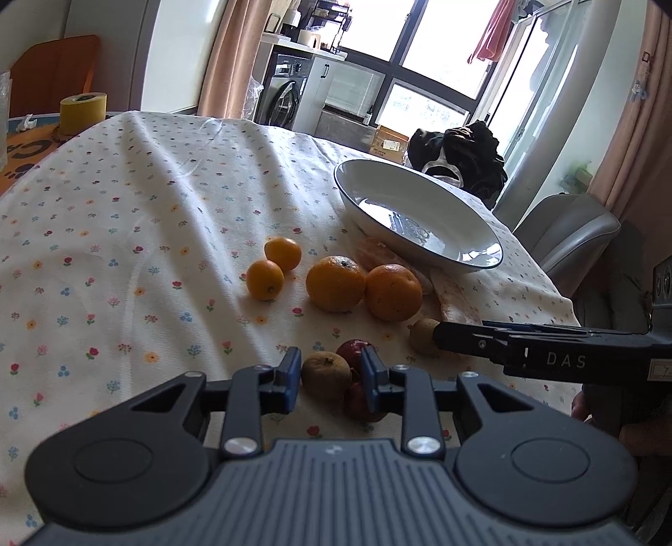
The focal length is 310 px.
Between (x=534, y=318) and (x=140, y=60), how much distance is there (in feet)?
3.566

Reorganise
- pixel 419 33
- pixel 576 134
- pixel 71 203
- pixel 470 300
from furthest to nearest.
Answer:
pixel 419 33 → pixel 576 134 → pixel 470 300 → pixel 71 203

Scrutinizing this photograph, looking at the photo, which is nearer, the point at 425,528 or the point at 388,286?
the point at 425,528

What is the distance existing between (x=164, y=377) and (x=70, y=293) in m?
0.089

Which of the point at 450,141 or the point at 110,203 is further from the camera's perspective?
the point at 450,141

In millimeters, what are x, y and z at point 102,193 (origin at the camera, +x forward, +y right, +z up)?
(221, -210, 79)

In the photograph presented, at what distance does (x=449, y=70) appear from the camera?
2.115 m

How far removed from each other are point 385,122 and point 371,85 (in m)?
0.382

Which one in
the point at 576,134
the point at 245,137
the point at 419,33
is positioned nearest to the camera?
the point at 245,137

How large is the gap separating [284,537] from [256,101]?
5.558 feet

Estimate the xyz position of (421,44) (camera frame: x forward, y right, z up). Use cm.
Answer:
(204.4, 76.1, 202.3)

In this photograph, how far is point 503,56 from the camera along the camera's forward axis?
1553 millimetres

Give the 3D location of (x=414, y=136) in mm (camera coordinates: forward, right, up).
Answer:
(1167, 340, 593)

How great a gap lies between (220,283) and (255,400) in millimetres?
128

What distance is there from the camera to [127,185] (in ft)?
0.798

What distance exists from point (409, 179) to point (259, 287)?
286 millimetres

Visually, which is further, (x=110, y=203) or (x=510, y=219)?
(x=510, y=219)

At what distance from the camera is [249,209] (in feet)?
0.911

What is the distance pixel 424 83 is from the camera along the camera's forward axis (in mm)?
2248

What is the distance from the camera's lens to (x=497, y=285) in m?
0.327

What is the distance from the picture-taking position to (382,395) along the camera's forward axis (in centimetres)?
9.6

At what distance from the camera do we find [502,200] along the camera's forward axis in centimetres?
124.4

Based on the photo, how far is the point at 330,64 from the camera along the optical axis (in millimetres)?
2090
